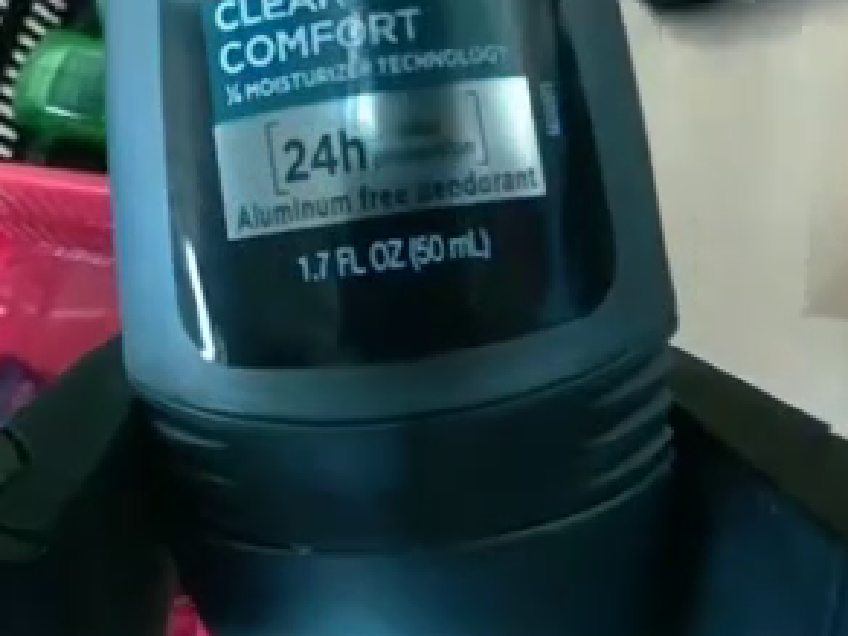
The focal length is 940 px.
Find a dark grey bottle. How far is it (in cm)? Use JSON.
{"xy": [402, 320], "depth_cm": 6.8}
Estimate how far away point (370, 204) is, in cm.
6.8
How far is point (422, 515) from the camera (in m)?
0.07
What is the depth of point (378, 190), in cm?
6.8
